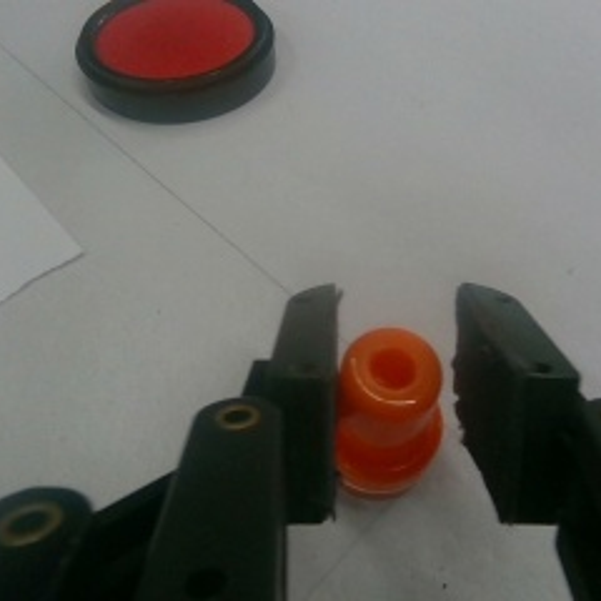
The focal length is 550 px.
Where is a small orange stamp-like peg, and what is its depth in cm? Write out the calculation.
Position in the image: (389, 426)
Edge pixels: (389, 329), (389, 494)
Span in the image = 494 - 329 = 165 px
Real span ≈ 2.8 cm
Distance from the camera = focal length · real span / span in the image = 550 · 2.8 / 165 = 9.3 cm
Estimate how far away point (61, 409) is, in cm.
12.8
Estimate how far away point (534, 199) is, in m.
0.168
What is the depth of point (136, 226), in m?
0.159
